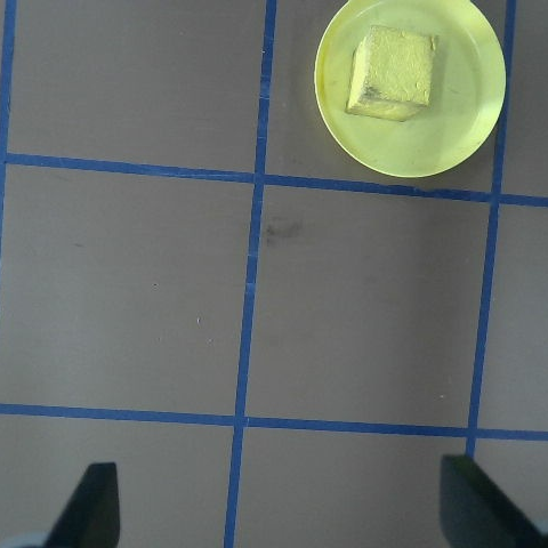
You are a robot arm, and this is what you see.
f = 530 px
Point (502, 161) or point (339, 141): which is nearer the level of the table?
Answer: point (502, 161)
